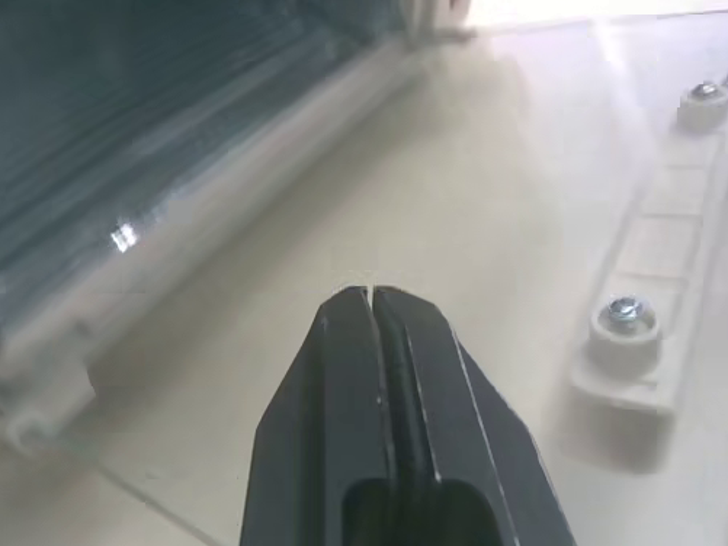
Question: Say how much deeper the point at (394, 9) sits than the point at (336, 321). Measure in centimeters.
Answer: 19.7 cm.

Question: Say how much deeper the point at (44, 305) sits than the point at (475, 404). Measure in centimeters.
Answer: 8.4 cm.

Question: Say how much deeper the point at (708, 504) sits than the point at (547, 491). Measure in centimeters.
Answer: 8.7 cm.

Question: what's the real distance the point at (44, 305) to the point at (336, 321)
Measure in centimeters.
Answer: 11.2 cm.

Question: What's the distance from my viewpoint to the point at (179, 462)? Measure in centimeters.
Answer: 15.7 cm.

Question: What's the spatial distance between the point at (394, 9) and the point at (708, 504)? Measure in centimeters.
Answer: 23.8 cm.

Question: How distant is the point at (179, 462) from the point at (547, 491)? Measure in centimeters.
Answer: 12.2 cm.

